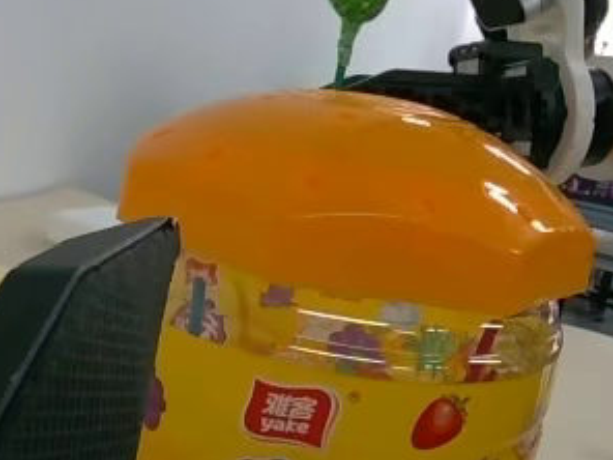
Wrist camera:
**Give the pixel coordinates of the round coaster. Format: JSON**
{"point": null}

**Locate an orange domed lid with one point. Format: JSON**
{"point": [355, 191]}

